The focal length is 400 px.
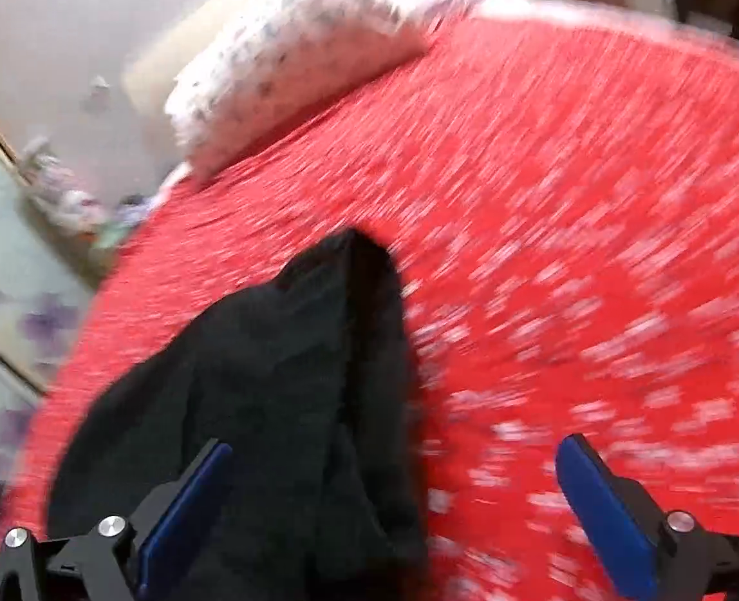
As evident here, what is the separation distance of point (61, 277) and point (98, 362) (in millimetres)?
1731

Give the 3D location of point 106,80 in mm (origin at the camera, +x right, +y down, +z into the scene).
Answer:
(-1311, -1099, 1411)

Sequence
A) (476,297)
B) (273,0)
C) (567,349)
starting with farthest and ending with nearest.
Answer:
(273,0) → (476,297) → (567,349)

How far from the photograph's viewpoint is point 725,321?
0.430 ft

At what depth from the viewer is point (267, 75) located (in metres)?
0.84

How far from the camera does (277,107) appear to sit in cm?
88.7

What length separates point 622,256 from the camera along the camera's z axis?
0.19 metres

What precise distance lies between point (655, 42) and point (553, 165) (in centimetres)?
38.4

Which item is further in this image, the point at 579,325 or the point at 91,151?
the point at 91,151

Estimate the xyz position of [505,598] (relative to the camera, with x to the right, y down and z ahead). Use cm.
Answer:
(4.9, 11.0, 11.0)

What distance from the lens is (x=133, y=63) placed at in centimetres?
138.1

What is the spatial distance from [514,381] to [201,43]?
178.8 centimetres

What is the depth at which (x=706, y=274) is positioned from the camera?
152 millimetres

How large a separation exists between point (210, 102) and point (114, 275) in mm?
535

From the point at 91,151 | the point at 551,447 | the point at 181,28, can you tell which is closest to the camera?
the point at 551,447

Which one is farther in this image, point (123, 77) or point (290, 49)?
point (123, 77)

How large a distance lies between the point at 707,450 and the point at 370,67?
962 millimetres

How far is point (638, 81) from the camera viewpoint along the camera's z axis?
31.4 cm

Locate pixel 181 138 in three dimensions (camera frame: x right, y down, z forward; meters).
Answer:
(-0.530, -0.458, 0.962)

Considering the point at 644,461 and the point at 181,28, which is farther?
the point at 181,28

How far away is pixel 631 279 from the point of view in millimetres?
178

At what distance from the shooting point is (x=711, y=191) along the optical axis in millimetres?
180

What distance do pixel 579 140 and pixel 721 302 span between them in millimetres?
208
